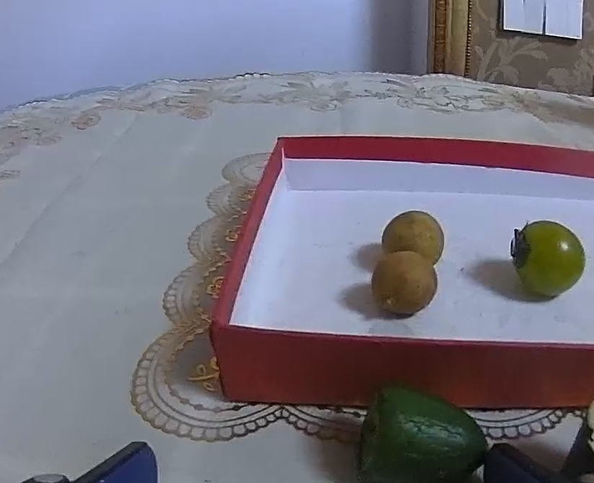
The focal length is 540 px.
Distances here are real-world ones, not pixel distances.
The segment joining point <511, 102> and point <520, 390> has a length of 47 centimetres.
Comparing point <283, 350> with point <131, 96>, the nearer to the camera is point <283, 350>.
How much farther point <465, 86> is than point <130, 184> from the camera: 25 centimetres.
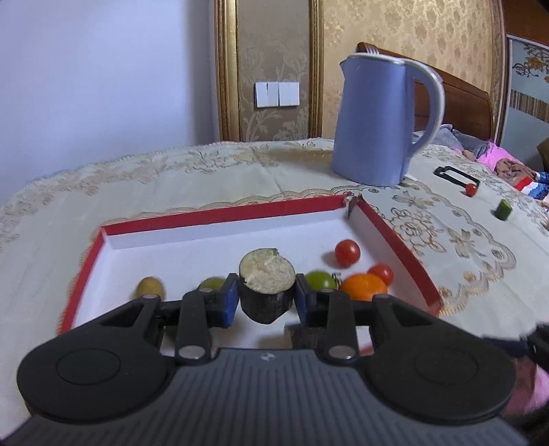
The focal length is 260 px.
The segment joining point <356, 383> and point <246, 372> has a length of 3 centimetres.
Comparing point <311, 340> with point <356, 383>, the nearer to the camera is point <356, 383>.
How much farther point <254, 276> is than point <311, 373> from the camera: 8 centimetres.
